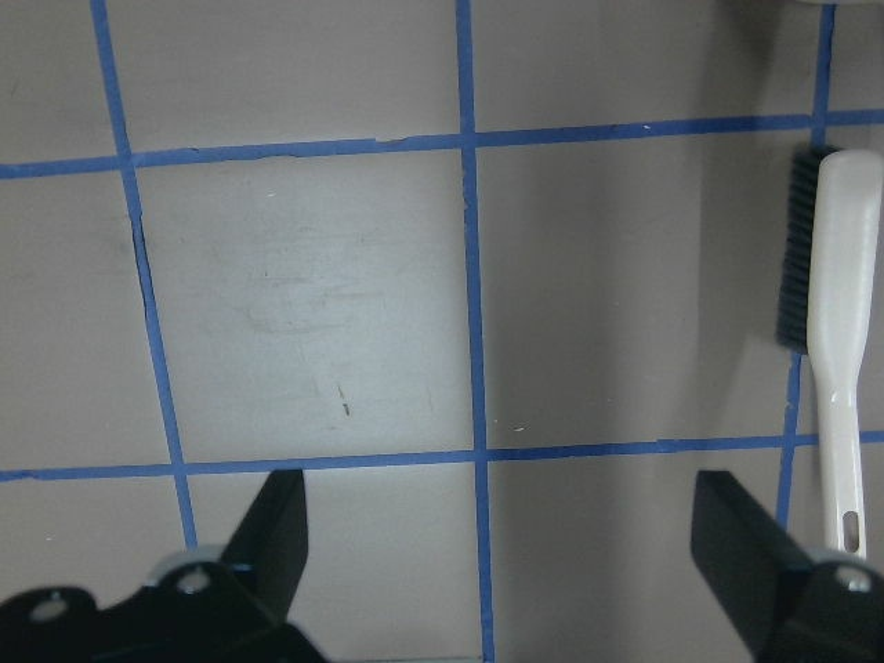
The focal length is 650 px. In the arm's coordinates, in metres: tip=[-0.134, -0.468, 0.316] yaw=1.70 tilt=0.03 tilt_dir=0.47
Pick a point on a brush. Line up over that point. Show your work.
Brush: pixel (836, 185)
Spot straight below the gripper: (473, 279)
Error right in the image ≈ 0.220 m
Error up in the image ≈ 0.063 m
Image right, in the arm's axes = (cos(yaw), sin(yaw)) = (cos(1.70), sin(1.70)) = (-0.129, 0.992)
Image up, in the arm's axes = (-sin(yaw), cos(yaw)) = (-0.992, -0.129)
Move = error right * image right + error up * image up = 0.220 * (-0.129, 0.992) + 0.063 * (-0.992, -0.129) = (-0.091, 0.210) m
New position = tip + move = (-0.134, -0.468) + (-0.091, 0.210) = (-0.225, -0.258) m
Length of the move = sqrt((-0.091)^2 + 0.210^2) = 0.229 m
Lined up already (within 0.02 m)? 0.229 >= 0.02, so no
